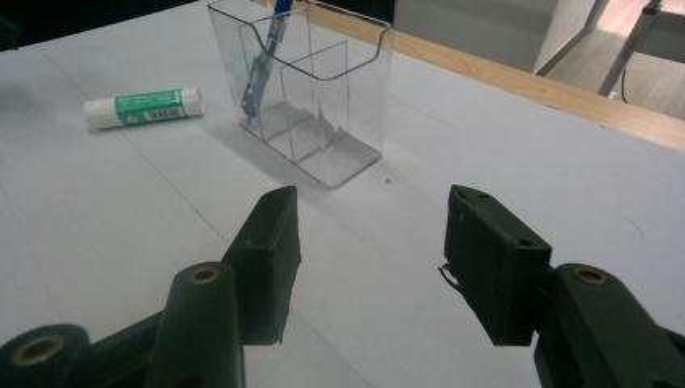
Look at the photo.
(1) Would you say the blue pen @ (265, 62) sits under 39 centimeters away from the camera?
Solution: yes
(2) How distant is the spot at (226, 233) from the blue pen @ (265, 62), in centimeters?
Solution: about 11.4 centimeters
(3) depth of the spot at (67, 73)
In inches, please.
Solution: about 15.7 inches
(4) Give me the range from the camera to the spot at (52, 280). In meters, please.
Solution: about 0.206 meters
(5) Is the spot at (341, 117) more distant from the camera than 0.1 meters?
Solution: yes
